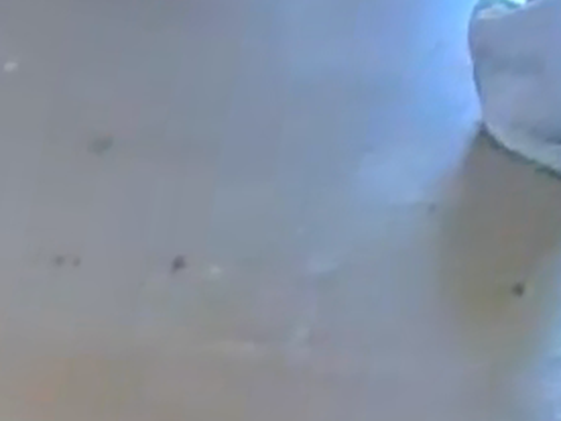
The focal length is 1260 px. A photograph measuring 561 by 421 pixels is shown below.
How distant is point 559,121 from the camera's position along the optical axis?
0.800 metres

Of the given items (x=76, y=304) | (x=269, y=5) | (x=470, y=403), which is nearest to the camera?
(x=470, y=403)

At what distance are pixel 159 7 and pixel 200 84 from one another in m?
0.081

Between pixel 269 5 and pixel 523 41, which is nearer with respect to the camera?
pixel 523 41

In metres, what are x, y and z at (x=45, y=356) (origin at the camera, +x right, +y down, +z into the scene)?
(-0.117, 0.073, 0.646)

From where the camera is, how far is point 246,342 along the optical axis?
632 mm

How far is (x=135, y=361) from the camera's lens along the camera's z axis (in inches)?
24.98

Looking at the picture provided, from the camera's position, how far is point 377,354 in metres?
0.614

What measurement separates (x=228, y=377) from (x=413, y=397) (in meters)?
0.091

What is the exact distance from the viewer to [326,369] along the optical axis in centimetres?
61.3

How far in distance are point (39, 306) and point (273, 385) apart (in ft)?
0.498

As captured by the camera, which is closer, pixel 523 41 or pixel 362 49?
pixel 523 41

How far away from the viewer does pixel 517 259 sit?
67.3 cm

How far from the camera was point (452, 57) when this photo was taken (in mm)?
1094

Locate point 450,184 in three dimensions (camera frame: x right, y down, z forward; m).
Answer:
(0.101, -0.016, 0.744)

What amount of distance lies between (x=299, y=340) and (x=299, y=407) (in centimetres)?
3.9

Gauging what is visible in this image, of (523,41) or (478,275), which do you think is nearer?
(478,275)

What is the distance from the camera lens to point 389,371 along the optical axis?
0.609m

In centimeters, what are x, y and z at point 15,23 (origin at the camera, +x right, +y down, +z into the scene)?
(-23.9, -17.0, 117.0)

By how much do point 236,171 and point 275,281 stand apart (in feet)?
1.762

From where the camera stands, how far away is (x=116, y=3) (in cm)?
109.9

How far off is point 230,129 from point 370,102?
138 millimetres

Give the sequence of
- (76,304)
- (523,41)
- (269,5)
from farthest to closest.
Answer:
(269,5), (523,41), (76,304)
